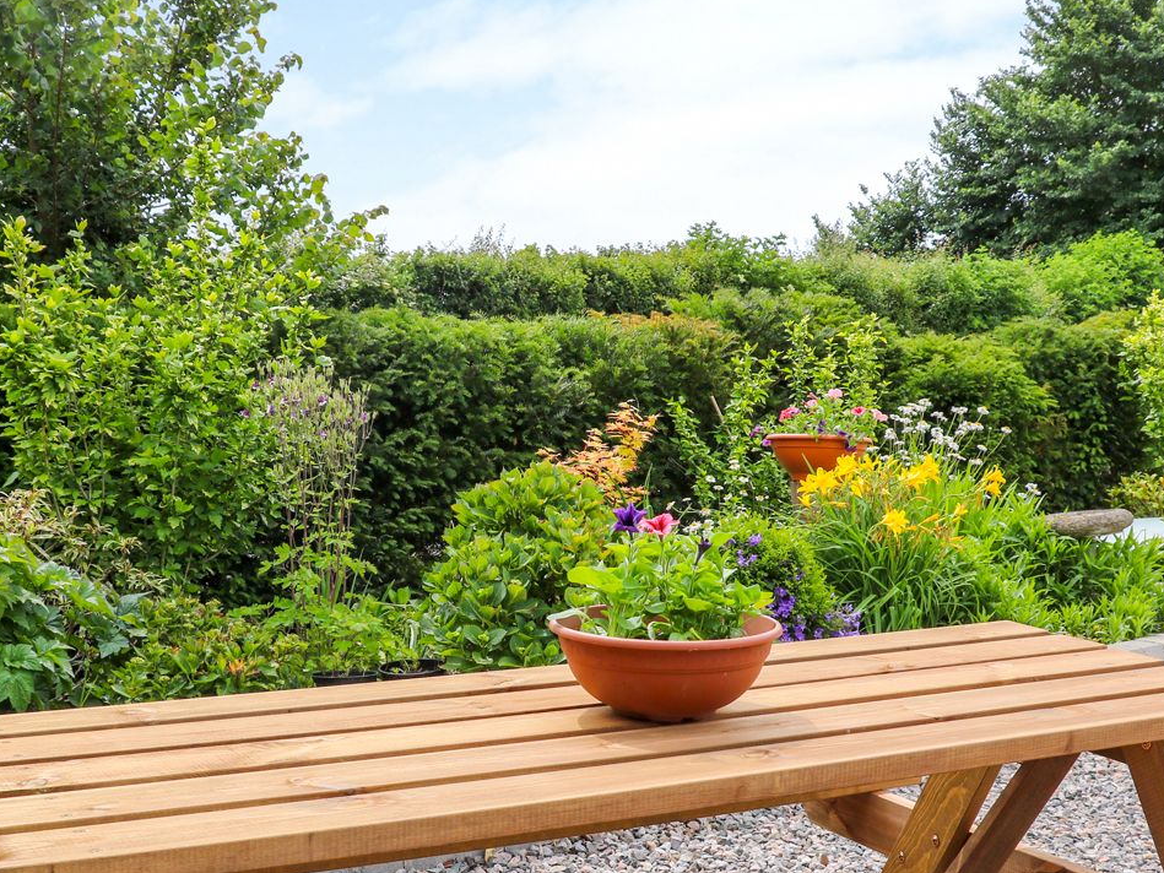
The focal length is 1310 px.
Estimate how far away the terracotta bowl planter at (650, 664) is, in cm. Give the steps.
Edges: (548, 625), (780, 631)
Physical size ≈ 34.0 cm
Size in pixels = √((780 − 548)² + (631 − 625)²) = 232 px
Distance from the camera = focal length × physical size / size in pixels = 1310 × 34.0 / 232 = 192.0 cm
